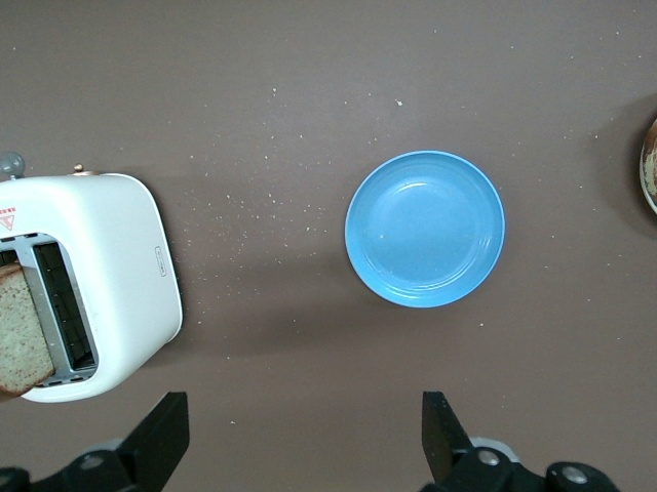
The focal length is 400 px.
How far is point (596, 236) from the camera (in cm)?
51.8
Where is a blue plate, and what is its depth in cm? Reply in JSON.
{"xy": [425, 226], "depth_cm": 51.1}
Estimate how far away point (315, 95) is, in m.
0.489
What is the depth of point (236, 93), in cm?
48.9
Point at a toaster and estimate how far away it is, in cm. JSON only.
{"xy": [83, 231], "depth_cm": 36.5}
